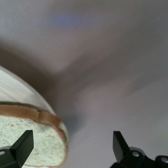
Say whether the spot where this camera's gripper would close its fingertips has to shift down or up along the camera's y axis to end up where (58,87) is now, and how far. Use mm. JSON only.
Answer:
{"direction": "up", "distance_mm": 55}

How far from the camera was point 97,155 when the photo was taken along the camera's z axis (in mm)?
292

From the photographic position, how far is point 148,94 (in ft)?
0.75

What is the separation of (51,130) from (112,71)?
0.384 feet

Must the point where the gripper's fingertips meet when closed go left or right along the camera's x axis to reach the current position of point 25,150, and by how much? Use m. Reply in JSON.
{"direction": "left", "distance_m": 0.045}

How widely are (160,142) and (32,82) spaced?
11.67 inches

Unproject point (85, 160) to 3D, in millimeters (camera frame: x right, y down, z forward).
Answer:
(4, 170, 296)

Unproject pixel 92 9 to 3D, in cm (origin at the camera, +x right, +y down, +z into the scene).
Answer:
(1.0, -8.8, 15.9)

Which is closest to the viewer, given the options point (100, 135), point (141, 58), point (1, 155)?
point (1, 155)

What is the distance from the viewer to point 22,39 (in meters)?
0.17

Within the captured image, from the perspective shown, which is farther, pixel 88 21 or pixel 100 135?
pixel 100 135

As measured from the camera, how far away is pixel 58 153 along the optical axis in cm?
18.2

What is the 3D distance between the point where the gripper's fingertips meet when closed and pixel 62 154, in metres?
0.04

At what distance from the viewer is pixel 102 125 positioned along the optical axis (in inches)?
9.85

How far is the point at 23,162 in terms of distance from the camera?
0.407 ft

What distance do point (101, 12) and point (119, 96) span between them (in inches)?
5.04

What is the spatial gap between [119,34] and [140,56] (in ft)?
0.15

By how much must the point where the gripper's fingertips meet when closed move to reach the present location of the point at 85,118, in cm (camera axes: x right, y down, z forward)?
(1.5, 0.0, 7.4)

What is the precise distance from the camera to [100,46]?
0.18 metres

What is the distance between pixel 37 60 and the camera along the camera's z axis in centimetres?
18.0

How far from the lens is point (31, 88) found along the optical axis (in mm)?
160

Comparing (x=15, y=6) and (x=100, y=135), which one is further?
(x=100, y=135)

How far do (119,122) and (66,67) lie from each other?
14.6 cm

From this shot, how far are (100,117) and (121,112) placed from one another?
0.124ft

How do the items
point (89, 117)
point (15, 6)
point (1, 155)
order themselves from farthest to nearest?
point (89, 117) → point (15, 6) → point (1, 155)

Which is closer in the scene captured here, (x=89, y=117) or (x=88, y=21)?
(x=88, y=21)

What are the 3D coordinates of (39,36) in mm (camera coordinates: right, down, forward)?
(-55, -59, 166)
